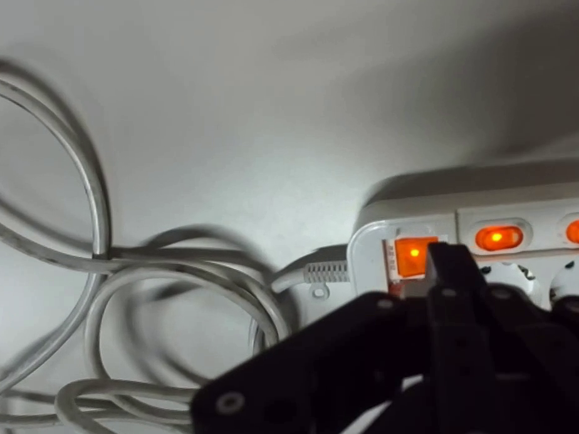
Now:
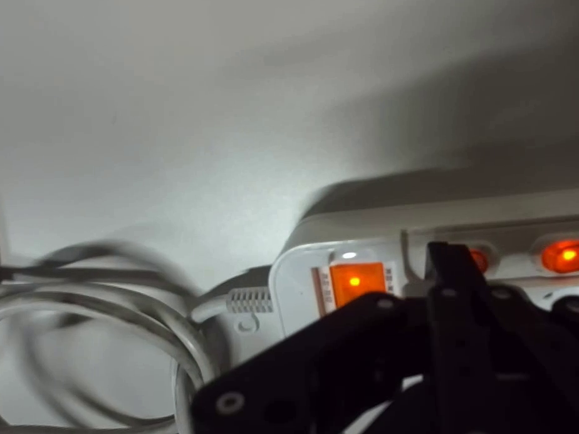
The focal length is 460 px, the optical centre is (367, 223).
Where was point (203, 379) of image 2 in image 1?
[279, 340]
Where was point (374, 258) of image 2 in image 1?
[431, 233]
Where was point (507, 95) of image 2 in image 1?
[536, 104]
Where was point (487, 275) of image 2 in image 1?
[521, 247]
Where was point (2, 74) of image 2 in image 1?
[130, 88]
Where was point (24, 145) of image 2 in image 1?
[142, 145]
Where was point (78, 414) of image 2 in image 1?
[162, 373]
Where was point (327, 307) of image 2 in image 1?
[391, 275]
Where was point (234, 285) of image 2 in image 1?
[309, 260]
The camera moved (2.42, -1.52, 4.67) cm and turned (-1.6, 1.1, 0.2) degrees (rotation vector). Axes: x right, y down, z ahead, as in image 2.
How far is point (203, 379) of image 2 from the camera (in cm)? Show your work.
In image 1: (279, 340)
Lens distortion: small
Corrected for the turn = (279, 340) rotated by (1.6, -1.1, -0.2) degrees = (271, 327)
Parallax in x = 271 − 203 = 68 px
Pixels from centre = 271 − 367 = -96 px
Depth = (focal length × move right − pixels from centre × move ahead) ÷ parallax = (460 × 2.42 − (-96) × 4.67) ÷ 68 = (1113.2 − (-448.32)) ÷ 68 = 1561.52 ÷ 68 = 23.0 cm
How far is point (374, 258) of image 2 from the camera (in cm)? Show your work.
In image 1: (431, 233)
Lens distortion: small
Corrected for the turn = (431, 233) rotated by (1.6, -1.1, -0.2) degrees = (422, 220)
Parallax in x = 422 − 374 = 48 px
Pixels from centre = 422 − 367 = 55 px
Depth = (focal length × move right − pixels from centre × move ahead) ÷ parallax = (460 × 2.42 − 55 × 4.67) ÷ 48 = (1113.2 − 256.85) ÷ 48 = 856.35 ÷ 48 = 17.8 cm
